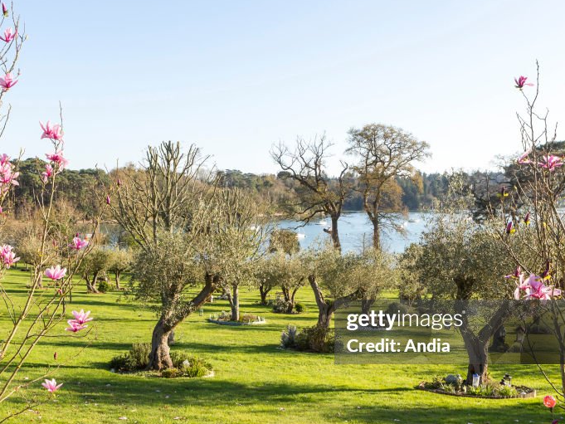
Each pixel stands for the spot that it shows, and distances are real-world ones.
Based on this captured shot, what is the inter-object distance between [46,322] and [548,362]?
20192 millimetres

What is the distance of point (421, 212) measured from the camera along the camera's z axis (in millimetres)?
18893

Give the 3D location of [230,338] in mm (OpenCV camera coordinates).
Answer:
(-2252, 5427, 23351)

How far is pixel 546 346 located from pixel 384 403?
1356 cm

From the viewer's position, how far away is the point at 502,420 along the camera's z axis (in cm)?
1211

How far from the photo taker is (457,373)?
57.9 ft

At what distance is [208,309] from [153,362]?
1811cm

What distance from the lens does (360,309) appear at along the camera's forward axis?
27645 millimetres

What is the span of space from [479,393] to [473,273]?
326 centimetres

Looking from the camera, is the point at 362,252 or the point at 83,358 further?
the point at 362,252

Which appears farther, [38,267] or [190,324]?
[190,324]

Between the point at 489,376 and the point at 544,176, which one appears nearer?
the point at 544,176

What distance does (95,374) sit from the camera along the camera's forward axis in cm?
1454

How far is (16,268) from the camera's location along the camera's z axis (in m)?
49.2

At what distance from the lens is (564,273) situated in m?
6.46

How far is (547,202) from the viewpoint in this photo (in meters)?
6.39

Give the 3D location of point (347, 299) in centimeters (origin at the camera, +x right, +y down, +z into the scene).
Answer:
(303, 412, 2597)

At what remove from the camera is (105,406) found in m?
10.9

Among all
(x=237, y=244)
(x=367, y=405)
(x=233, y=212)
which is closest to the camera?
(x=367, y=405)

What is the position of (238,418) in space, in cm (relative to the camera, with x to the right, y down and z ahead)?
(-86, 405, 1059)

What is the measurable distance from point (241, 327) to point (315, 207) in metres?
19.3

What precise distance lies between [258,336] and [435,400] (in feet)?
38.1

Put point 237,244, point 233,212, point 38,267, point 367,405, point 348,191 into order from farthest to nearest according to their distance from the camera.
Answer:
point 348,191 > point 233,212 > point 237,244 > point 367,405 > point 38,267
